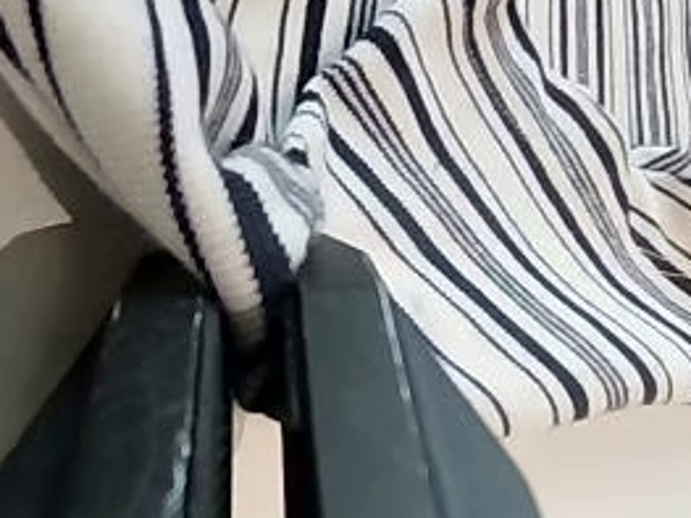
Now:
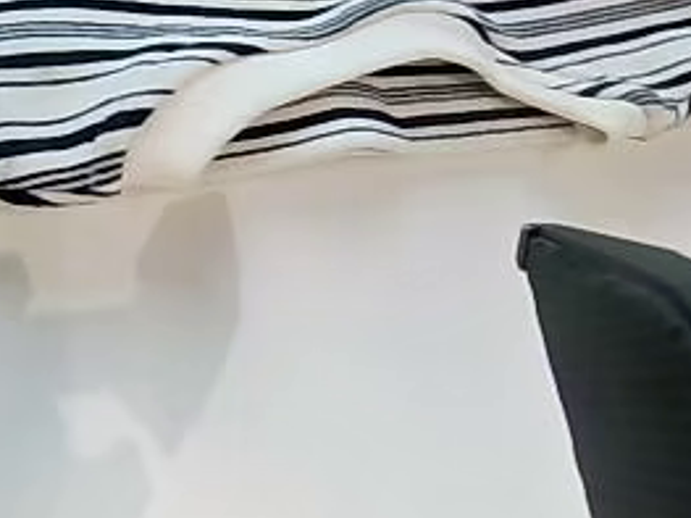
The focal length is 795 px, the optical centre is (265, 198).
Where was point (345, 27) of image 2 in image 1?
moved
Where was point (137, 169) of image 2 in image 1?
moved
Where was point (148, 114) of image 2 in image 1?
moved
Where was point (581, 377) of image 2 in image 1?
on the gripper
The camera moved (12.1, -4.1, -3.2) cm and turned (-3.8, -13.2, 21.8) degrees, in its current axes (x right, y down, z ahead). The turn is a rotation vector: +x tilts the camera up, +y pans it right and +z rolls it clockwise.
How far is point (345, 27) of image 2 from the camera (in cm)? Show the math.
Same point in image 1: it moved, so can't triangulate
Depth by eye ≈ 21.1 cm
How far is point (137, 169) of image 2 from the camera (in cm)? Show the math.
Same point in image 1: it moved, so can't triangulate
Depth by eye ≈ 17.7 cm
